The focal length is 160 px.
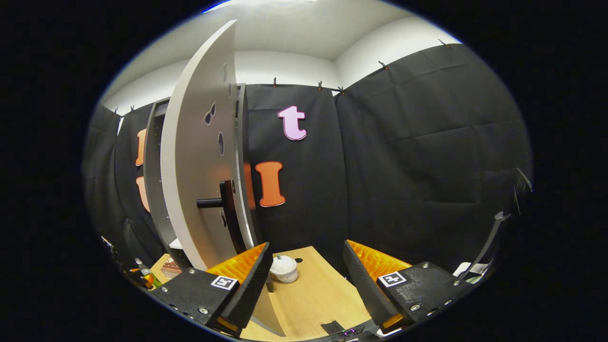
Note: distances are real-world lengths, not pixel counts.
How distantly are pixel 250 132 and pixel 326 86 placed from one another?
912 millimetres

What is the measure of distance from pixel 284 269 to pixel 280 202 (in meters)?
0.571

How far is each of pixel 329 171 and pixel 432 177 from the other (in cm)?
77.6

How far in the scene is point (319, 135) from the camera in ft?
3.919

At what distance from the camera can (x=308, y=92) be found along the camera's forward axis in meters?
1.179

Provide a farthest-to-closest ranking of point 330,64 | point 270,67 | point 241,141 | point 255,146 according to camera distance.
point 330,64 > point 270,67 > point 255,146 > point 241,141

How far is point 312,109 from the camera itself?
46.74 inches

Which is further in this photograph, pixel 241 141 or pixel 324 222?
pixel 324 222

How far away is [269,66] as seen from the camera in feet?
4.658

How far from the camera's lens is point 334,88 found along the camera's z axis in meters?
1.266

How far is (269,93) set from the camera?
3.500ft

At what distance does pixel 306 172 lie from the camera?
1.156 metres

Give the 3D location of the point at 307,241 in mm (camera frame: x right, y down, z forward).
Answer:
(21, 628, 1150)

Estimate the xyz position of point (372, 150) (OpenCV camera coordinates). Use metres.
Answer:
(0.473, -0.191, 0.976)

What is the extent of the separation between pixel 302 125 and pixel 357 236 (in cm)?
114.7

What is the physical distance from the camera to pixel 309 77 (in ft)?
5.404
